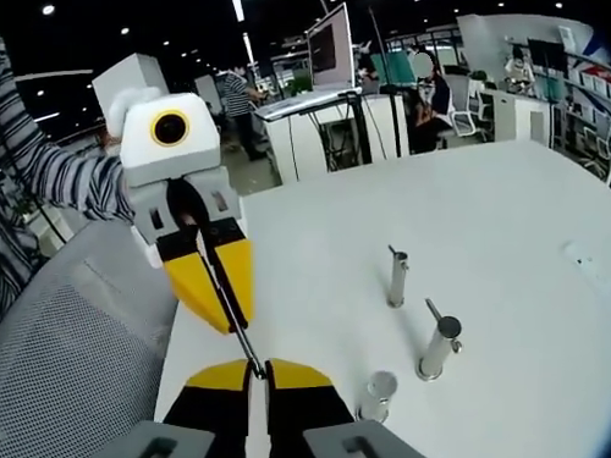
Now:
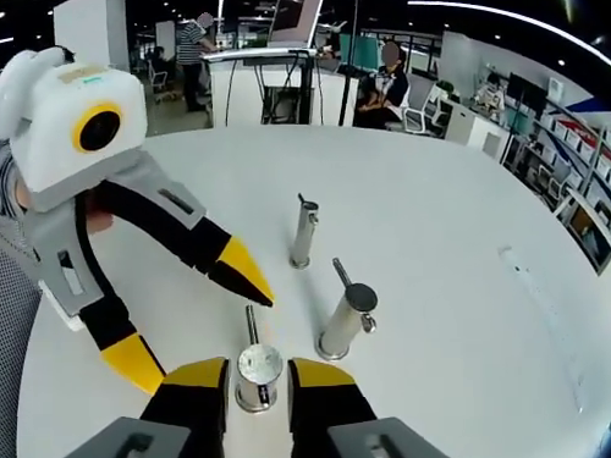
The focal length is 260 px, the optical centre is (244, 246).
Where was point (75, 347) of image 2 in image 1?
hidden
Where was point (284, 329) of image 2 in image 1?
[389, 362]
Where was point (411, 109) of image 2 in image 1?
[457, 112]
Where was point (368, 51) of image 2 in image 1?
[401, 66]
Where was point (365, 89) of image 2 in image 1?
[411, 103]
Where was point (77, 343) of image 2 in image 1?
hidden
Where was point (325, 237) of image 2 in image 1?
[412, 275]
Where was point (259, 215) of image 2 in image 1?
[353, 265]
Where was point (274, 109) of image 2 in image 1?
[332, 143]
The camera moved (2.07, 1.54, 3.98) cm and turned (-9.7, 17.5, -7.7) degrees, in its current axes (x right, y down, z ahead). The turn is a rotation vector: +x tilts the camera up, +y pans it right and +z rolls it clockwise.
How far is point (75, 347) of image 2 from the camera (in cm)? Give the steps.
Same point in image 1: hidden, so can't triangulate
Estimated depth ≈ 16.5 cm
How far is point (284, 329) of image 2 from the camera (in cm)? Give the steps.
Same point in image 1: (389, 362)
Lens distortion: too large to triangulate
Estimated depth ≈ 18.4 cm
